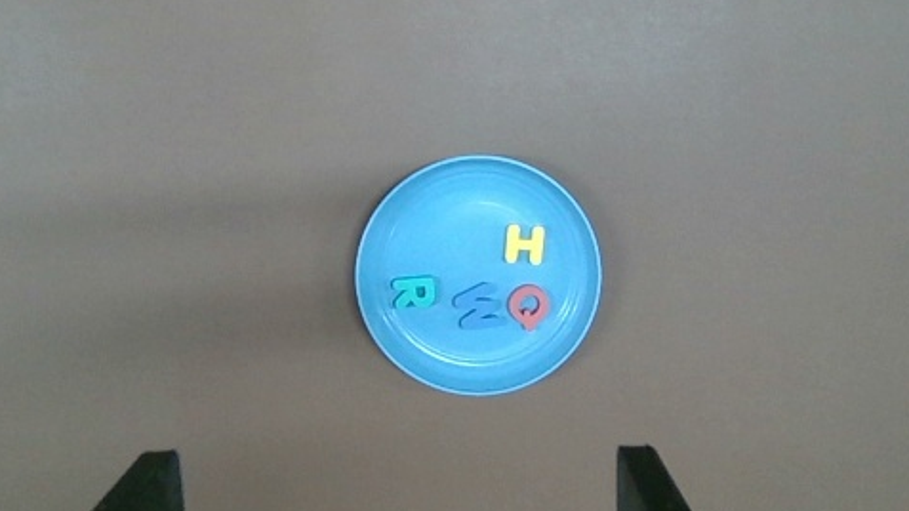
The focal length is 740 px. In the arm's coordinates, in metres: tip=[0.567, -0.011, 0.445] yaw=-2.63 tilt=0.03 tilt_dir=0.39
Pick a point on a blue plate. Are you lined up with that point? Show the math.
Blue plate: pixel (446, 216)
Spot straight below the gripper: (450, 202)
Gap right in the image: about -0.003 m
Gap up in the image: about -0.012 m
Image right, in the arm's axes = (cos(yaw), sin(yaw)) = (cos(-2.63), sin(-2.63)) = (-0.872, -0.490)
Image up, in the arm's axes = (-sin(yaw), cos(yaw)) = (0.490, -0.872)
Move = gap right * image right + gap up * image up = -0.003 * (-0.872, -0.490) + (-0.012) * (0.490, -0.872) = (-0.003, 0.012) m
Target = tip + move = (0.567, -0.011) + (-0.003, 0.012) = (0.564, 0.001) m
Distance to move = sqrt((-0.003)^2 + 0.012^2) = 0.012 m
Lined up (within 0.02 m)? 0.012 < 0.02, so yes
